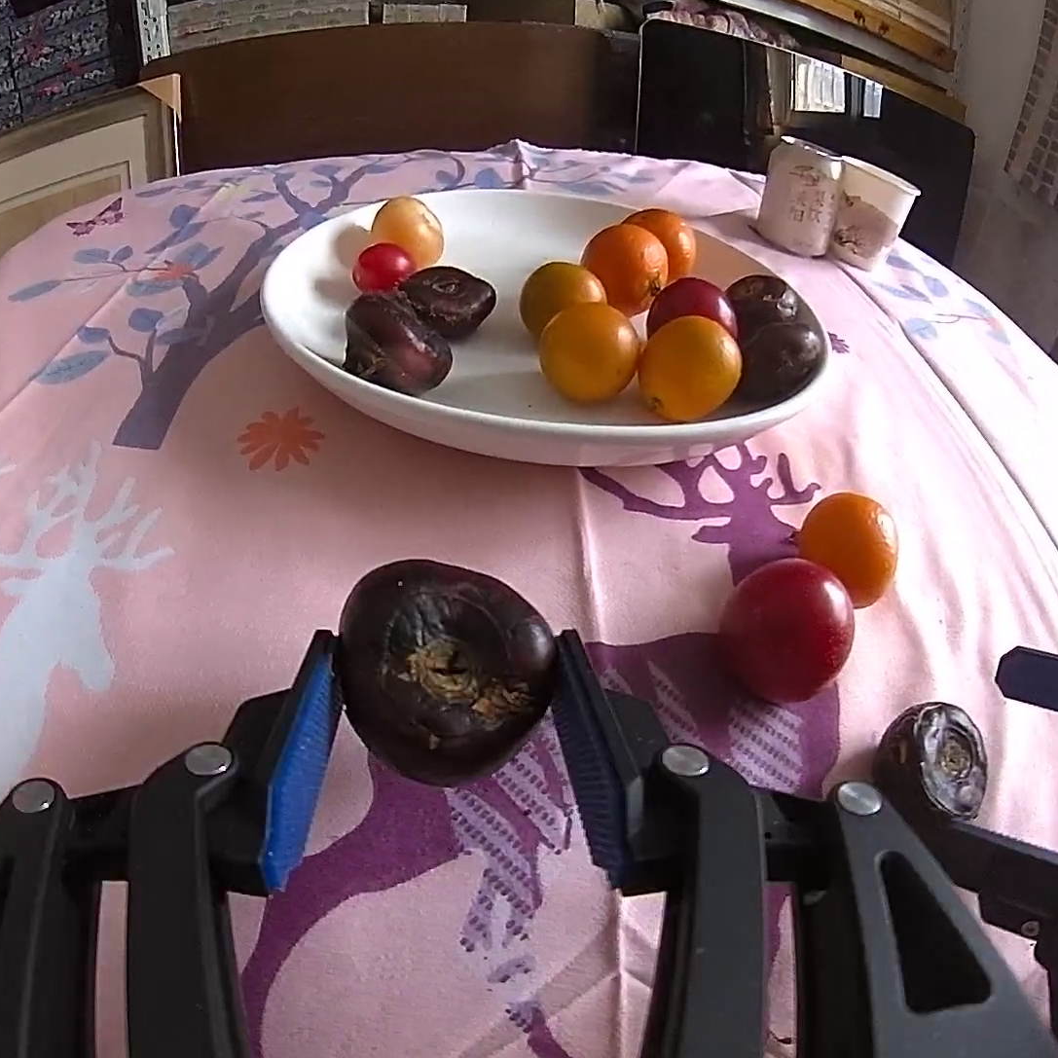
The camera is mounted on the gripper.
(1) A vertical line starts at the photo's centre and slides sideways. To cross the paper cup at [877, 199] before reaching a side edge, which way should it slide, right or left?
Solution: right
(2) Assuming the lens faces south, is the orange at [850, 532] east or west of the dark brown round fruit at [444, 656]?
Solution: west
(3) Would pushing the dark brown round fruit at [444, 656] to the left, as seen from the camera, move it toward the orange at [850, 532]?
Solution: no
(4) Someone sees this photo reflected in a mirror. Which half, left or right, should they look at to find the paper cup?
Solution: left
